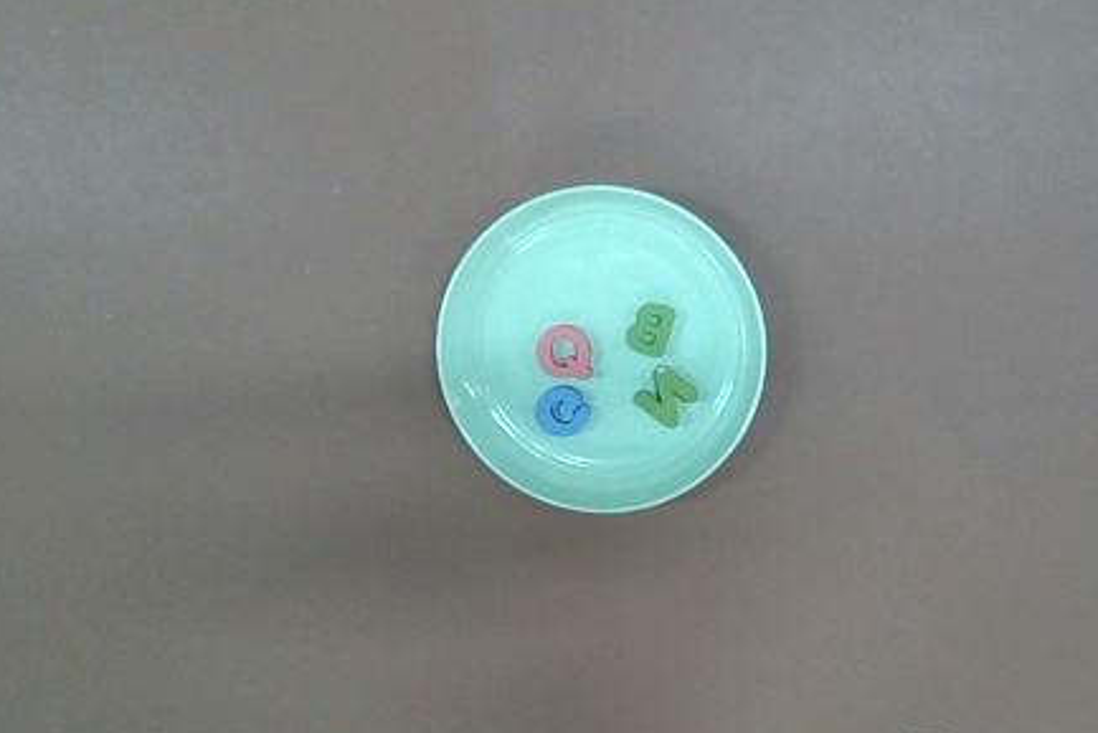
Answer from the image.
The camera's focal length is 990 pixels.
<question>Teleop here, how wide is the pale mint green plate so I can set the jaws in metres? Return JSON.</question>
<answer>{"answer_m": 0.198}</answer>
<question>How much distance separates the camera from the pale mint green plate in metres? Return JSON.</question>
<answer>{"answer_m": 0.601}</answer>
